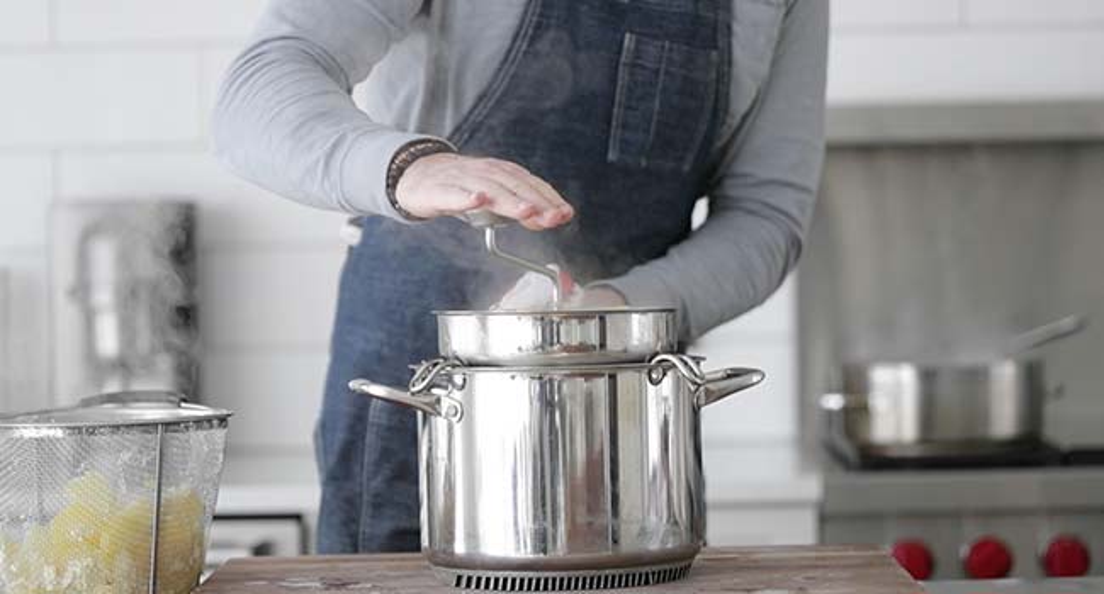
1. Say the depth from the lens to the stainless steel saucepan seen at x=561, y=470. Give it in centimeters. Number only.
225.6
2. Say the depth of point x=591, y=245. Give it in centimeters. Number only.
285.3
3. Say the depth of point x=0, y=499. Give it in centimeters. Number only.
224.5
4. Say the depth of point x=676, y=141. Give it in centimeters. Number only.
284.8
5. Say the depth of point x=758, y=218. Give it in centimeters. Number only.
287.6
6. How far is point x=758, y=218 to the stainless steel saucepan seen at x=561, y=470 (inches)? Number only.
27.5
